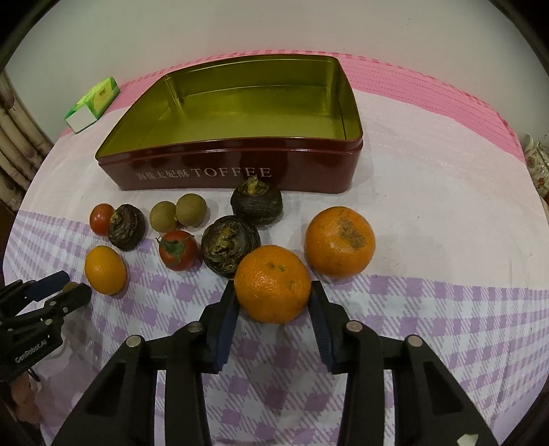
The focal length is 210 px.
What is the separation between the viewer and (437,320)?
10.4 centimetres

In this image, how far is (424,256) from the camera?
0.12 metres

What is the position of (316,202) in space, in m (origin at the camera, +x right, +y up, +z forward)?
(0.032, 0.022, 0.150)

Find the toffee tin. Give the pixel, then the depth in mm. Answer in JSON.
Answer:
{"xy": [237, 168], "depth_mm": 137}

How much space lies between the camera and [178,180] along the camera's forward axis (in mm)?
156

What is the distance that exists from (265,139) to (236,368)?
0.449 feet

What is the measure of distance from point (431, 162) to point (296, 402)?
0.24 meters

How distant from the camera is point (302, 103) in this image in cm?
20.7

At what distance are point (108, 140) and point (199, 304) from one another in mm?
196

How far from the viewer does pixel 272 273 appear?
98mm

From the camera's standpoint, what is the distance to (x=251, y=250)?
11.9 centimetres

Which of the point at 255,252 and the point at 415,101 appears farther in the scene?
the point at 415,101

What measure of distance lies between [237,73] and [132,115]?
0.14 metres

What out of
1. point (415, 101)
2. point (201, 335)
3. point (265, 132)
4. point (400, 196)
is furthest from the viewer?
point (415, 101)

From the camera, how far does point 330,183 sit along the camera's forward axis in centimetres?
14.1

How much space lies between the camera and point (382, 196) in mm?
149

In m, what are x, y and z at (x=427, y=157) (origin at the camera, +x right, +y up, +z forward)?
(0.158, 0.077, 0.164)

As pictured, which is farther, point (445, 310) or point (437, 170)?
point (437, 170)
